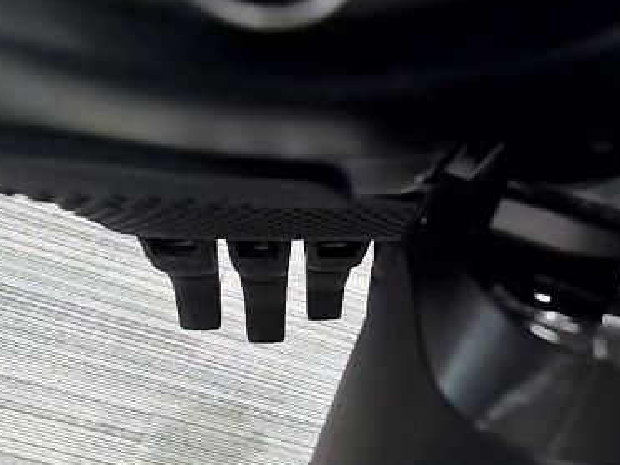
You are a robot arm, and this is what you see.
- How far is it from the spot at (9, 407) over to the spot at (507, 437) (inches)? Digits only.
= 25.3
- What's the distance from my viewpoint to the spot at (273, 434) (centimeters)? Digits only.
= 60.6
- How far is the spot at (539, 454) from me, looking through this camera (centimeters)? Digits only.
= 6.7
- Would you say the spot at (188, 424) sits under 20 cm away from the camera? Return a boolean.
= False
